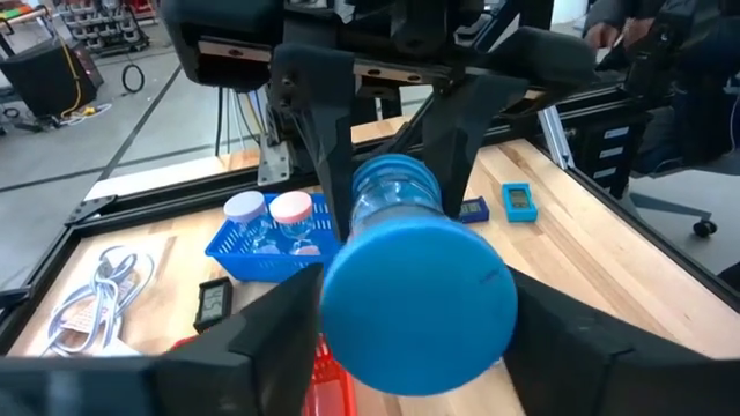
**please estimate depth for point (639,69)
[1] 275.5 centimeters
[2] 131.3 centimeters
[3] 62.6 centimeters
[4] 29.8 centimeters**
[3] 62.6 centimeters

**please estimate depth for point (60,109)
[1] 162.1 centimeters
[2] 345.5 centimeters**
[2] 345.5 centimeters

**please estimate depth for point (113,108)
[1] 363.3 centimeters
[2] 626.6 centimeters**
[1] 363.3 centimeters

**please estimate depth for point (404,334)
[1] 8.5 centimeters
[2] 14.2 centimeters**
[1] 8.5 centimeters

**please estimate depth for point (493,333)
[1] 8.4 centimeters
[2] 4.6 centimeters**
[1] 8.4 centimeters

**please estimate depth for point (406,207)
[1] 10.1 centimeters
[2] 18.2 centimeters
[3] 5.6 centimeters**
[1] 10.1 centimeters

